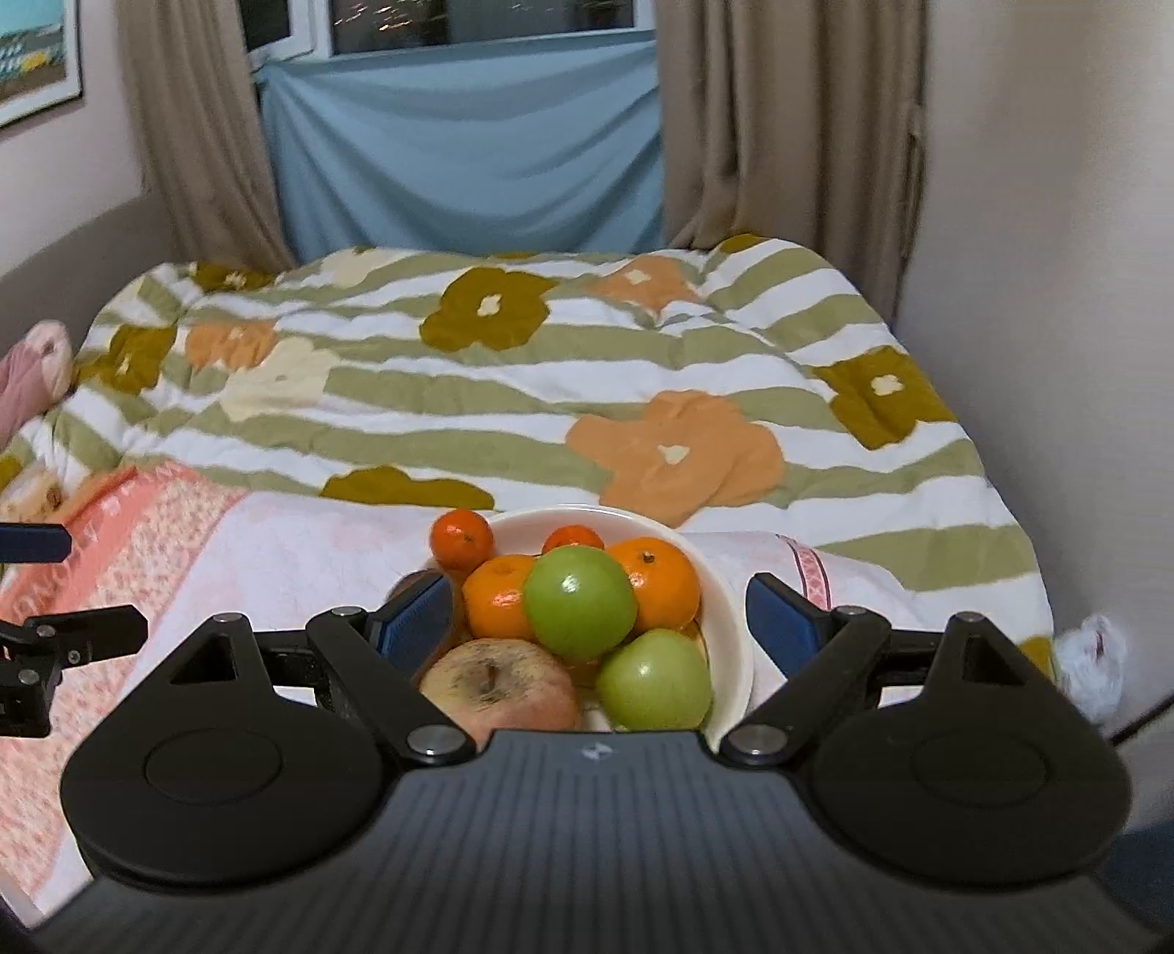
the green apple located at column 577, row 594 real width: 5.0cm
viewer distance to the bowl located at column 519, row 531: 33.8cm
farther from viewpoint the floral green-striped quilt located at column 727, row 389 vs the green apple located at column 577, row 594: the floral green-striped quilt
